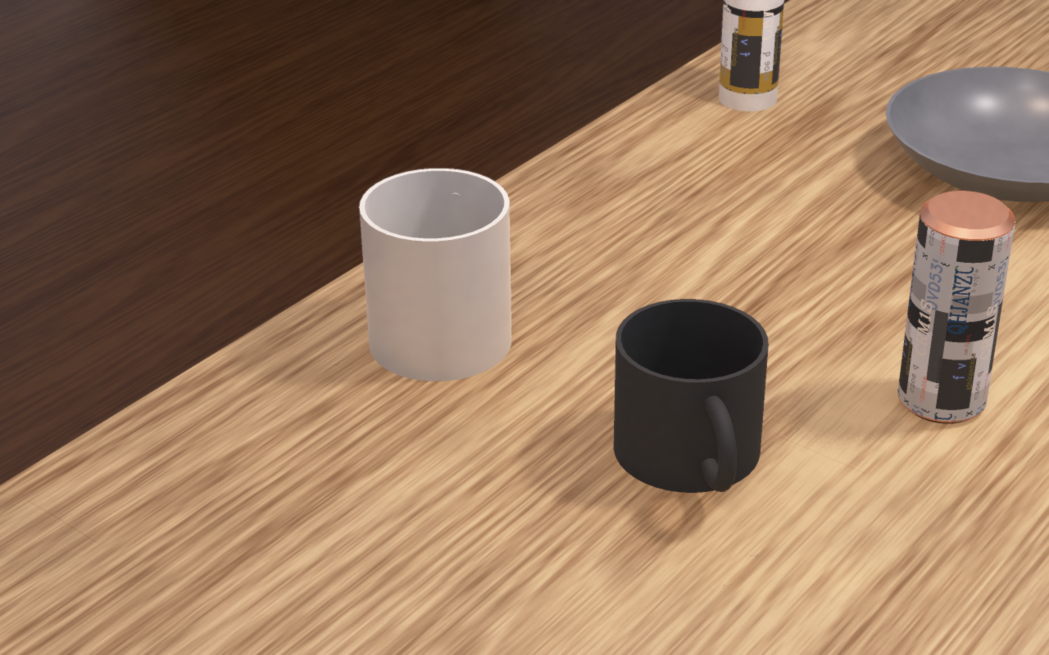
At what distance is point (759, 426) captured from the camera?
3.367ft

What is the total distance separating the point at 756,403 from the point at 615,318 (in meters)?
0.187

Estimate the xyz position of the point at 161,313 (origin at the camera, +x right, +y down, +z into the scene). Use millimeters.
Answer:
(-549, -20, 2718)

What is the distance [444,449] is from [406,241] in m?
0.125

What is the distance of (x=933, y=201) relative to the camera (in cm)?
102.8

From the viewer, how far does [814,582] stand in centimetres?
95.5

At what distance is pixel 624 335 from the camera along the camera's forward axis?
103.2cm

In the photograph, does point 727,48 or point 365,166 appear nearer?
point 727,48

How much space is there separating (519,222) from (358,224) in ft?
5.514

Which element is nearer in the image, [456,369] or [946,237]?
[946,237]

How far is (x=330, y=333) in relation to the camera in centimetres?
116.4

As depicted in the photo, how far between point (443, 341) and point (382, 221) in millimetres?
92

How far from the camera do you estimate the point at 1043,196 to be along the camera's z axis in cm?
125.6

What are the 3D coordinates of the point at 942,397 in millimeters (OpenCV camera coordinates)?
(247, 41, 1060)

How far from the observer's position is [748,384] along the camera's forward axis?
99.4cm

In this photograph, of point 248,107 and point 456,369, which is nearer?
point 456,369

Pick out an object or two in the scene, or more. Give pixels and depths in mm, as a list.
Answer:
- can [955,305]: 1025 mm

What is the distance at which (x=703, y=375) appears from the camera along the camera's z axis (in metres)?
1.075
